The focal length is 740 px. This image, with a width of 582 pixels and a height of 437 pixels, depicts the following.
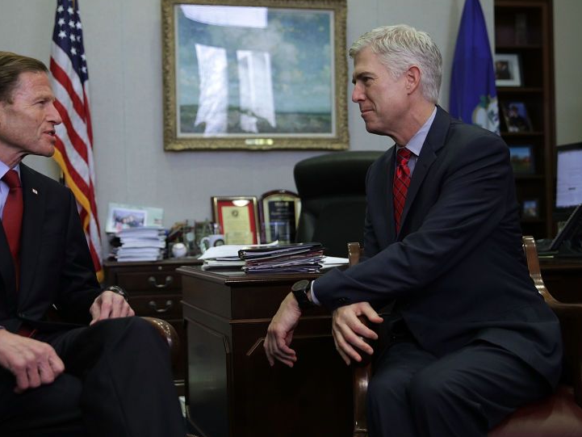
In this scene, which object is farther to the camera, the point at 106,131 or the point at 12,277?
the point at 106,131

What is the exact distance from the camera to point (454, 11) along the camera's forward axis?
5.08m

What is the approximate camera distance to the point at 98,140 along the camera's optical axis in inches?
177

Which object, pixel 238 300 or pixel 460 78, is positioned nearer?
pixel 238 300

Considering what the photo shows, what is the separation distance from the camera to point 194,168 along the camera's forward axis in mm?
4657

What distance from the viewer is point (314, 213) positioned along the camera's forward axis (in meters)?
3.31

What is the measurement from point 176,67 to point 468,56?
6.17ft

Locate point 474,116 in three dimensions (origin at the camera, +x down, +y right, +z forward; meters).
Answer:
(-0.65, 1.17, 4.86)

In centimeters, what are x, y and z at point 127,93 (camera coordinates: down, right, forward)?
(-78, -101, 455)

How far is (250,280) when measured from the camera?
222 cm

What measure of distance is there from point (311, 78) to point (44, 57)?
5.50 ft

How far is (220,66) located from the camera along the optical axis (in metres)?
4.66

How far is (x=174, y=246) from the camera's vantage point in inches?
171

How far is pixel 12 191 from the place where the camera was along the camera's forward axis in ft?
6.06

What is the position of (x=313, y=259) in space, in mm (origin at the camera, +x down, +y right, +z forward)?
(131, 71, 2357)

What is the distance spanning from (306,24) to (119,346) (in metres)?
3.65

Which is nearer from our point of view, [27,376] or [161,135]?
[27,376]

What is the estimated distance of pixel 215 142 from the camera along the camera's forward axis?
4.63m

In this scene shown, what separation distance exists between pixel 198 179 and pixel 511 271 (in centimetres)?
299

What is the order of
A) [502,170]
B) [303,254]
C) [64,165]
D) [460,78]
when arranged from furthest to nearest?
[460,78]
[64,165]
[303,254]
[502,170]

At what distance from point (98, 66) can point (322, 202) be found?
6.57 ft

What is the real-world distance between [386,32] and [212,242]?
2.55m

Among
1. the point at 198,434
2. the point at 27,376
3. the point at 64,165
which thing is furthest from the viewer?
the point at 64,165
